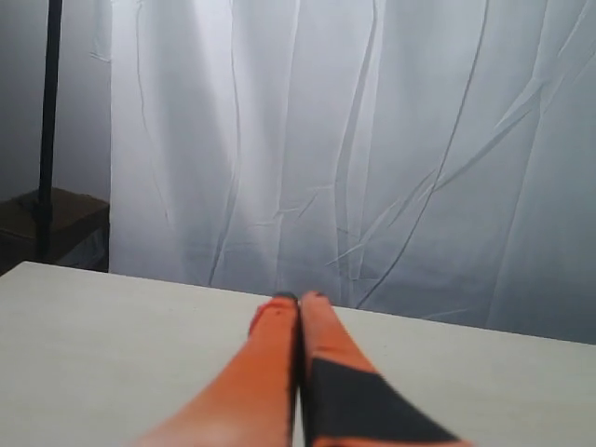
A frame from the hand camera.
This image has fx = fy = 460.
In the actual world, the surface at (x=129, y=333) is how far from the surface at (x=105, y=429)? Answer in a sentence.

distance from the surface at (x=129, y=333) to the surface at (x=105, y=429) is roughly 15.9 cm

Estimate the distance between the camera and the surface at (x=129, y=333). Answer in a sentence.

The surface at (x=129, y=333) has a depth from the camera of 59.7 cm.

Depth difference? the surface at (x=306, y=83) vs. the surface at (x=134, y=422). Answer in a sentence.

From the viewpoint, the surface at (x=306, y=83) is farther than the surface at (x=134, y=422) by approximately 31.4 cm.

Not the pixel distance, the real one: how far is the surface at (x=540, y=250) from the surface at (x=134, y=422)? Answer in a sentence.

A string stretched from the surface at (x=540, y=250) to the surface at (x=134, y=422) would measure 71.9 cm.

